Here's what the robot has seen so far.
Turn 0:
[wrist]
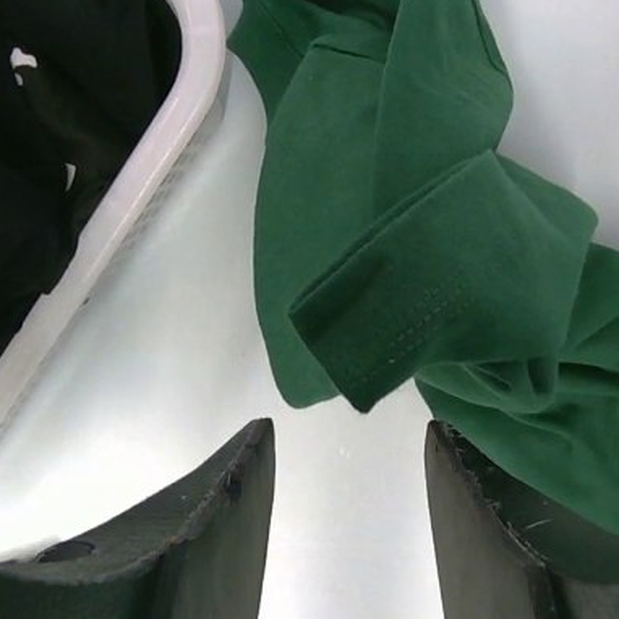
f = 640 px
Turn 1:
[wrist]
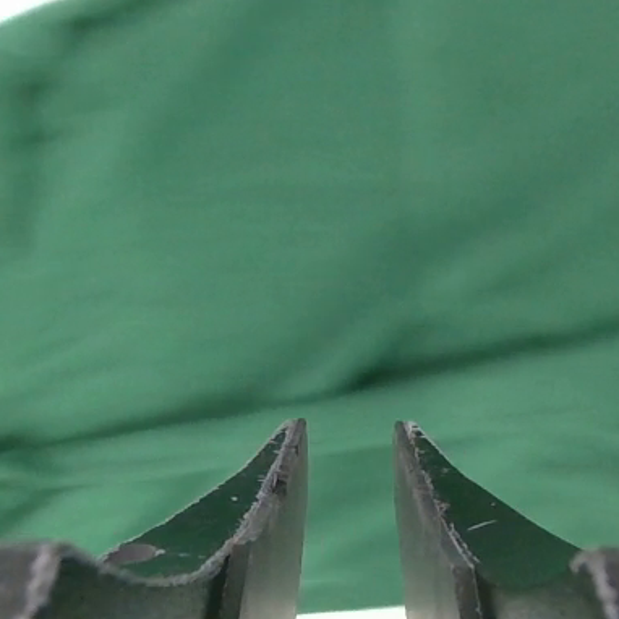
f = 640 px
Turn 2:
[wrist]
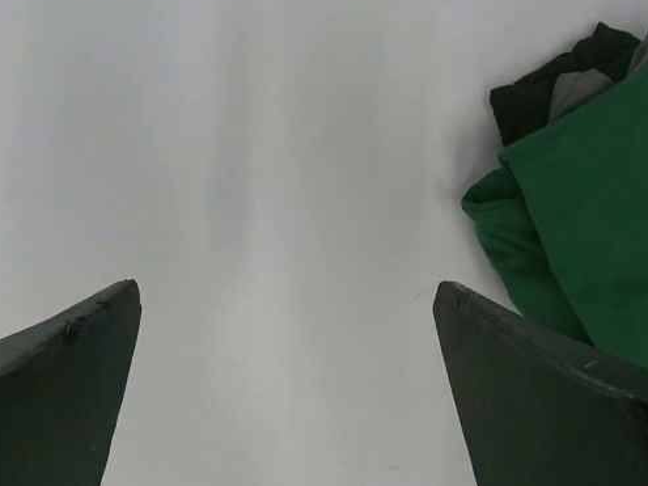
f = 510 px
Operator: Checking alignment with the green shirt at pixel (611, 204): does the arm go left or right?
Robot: The answer is right.
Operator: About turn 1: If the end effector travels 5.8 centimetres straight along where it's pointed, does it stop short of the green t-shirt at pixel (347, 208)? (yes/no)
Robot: Yes.
